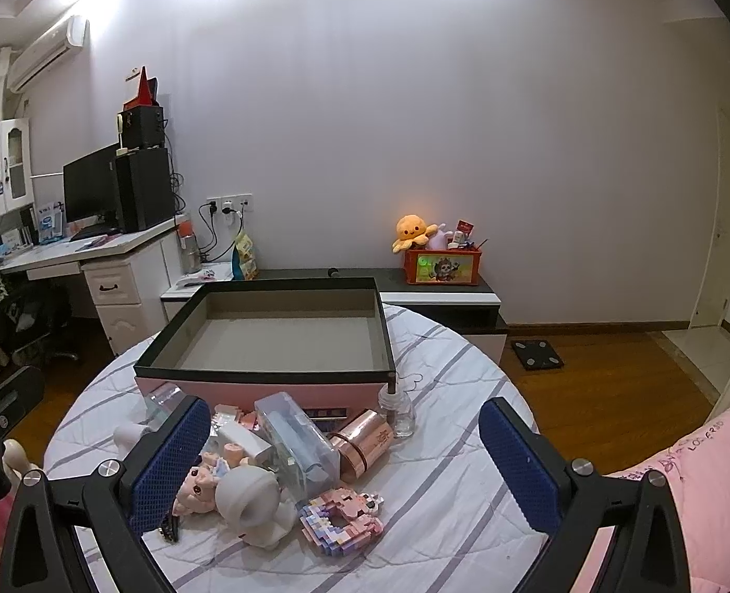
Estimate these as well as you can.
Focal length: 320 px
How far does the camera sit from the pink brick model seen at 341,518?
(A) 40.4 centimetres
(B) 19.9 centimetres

(B)

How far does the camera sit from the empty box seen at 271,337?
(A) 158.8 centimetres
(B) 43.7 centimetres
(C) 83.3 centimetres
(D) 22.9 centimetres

(B)

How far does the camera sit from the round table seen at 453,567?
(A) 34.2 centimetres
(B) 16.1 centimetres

(B)

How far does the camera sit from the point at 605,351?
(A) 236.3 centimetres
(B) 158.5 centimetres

(B)

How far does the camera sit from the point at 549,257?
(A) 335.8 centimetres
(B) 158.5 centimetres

(B)

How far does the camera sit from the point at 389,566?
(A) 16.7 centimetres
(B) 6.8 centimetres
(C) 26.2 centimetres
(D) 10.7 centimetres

(A)

